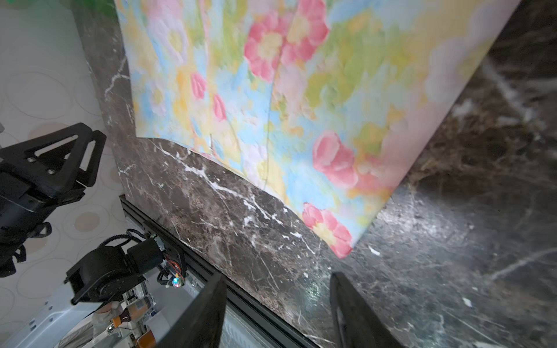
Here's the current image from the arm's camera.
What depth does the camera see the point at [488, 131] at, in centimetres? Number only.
10.0

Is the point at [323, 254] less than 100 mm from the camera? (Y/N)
N

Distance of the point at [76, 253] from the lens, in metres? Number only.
0.580

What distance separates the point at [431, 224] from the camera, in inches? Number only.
4.9

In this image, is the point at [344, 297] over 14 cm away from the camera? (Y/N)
N

